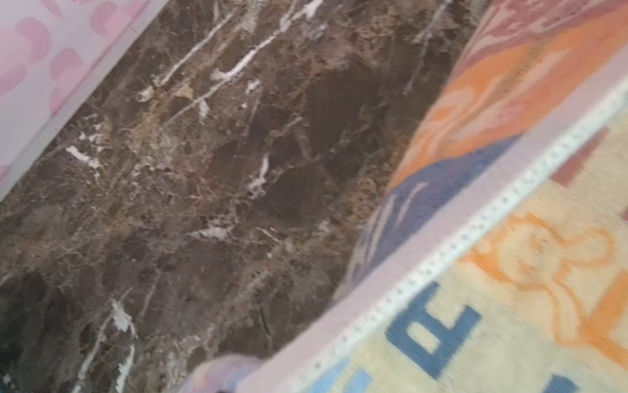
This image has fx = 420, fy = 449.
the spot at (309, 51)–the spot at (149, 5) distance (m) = 0.160
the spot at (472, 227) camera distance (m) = 0.095
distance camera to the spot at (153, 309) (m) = 0.276
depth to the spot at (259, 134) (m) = 0.303
